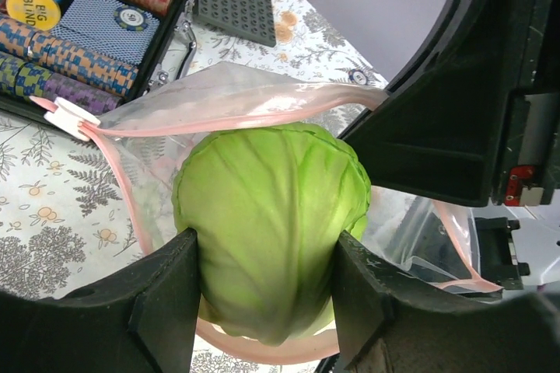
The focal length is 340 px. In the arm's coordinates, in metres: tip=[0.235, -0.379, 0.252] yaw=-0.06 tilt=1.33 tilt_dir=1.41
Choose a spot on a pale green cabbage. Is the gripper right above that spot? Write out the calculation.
Pale green cabbage: at (271, 217)
Where the gripper would land: (266, 232)
Gap right in the image ≈ -0.012 m
Gap up in the image ≈ -0.006 m, after correcting for the viewing angle (in raw pixels, the point is above the landing spot)
Image right, in the arm's axes = (cos(yaw), sin(yaw)) = (cos(-0.06), sin(-0.06)) = (0.998, -0.060)
Image up, in the arm's axes = (-sin(yaw), cos(yaw)) = (0.060, 0.998)
Move = gap right · image right + gap up · image up = -0.012 · (0.998, -0.060) + (-0.006) · (0.060, 0.998) = (-0.012, -0.005) m
New position = tip + move = (0.235, -0.379) + (-0.012, -0.005) = (0.223, -0.384) m
Length of the move = √((-0.012)² + (-0.005)²) = 0.013 m
Lined up (within 0.02 m)? 0.013 < 0.02, so yes
